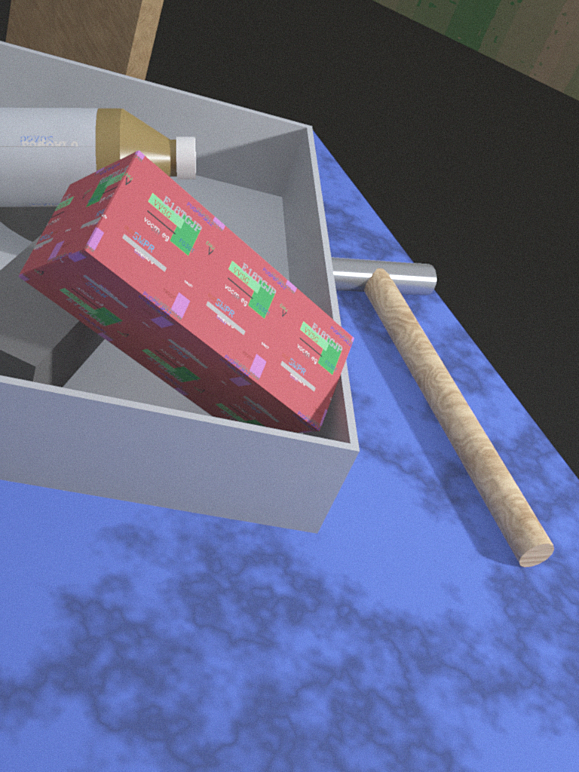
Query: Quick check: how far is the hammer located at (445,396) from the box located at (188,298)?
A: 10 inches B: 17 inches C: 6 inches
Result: A: 10 inches
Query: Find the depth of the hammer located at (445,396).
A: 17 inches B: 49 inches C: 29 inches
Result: C: 29 inches
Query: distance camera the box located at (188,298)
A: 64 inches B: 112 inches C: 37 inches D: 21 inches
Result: D: 21 inches
